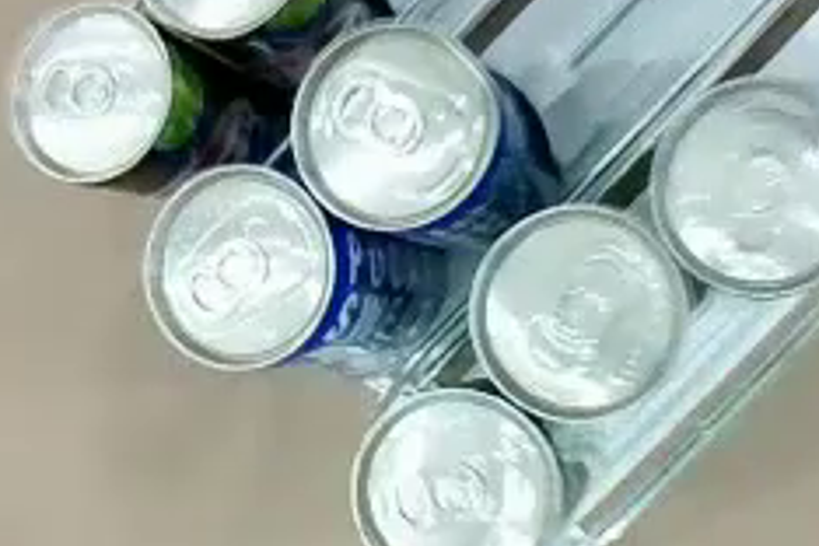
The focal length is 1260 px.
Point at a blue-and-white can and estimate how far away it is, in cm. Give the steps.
Location: (421, 145)
Edge pixels: (361, 226), (487, 66)
Size in the image = sqrt((487 - 361)^2 + (226 - 66)^2) = 204 px
Physical size ≈ 5.0 cm
Depth = focal length * physical size / size in the image = 1260 * 5.0 / 204 = 30.9 cm
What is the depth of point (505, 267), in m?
0.301
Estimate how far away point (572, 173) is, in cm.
43.1
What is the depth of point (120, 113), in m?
0.337
